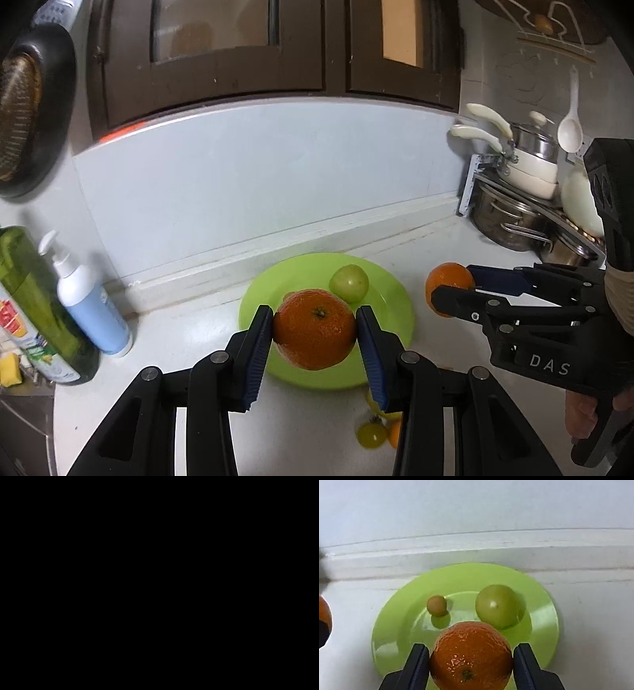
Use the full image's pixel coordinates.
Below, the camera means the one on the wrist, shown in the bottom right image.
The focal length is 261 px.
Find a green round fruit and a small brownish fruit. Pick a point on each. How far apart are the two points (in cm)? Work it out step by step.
Green round fruit: at (496, 606), depth ≈ 27.7 cm
Small brownish fruit: at (436, 605), depth ≈ 31.6 cm
Offset across the image ≈ 7.0 cm
Depth offset = 31.6 - 27.7 = 3.9 cm
Straight-line distance = sqrt(offset across the image^2 + depth offset^2) = sqrt(7.0^2 + 3.9^2) = 8.0 cm
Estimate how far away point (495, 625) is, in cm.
28.4
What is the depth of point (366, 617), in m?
0.348
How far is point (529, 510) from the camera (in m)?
0.335
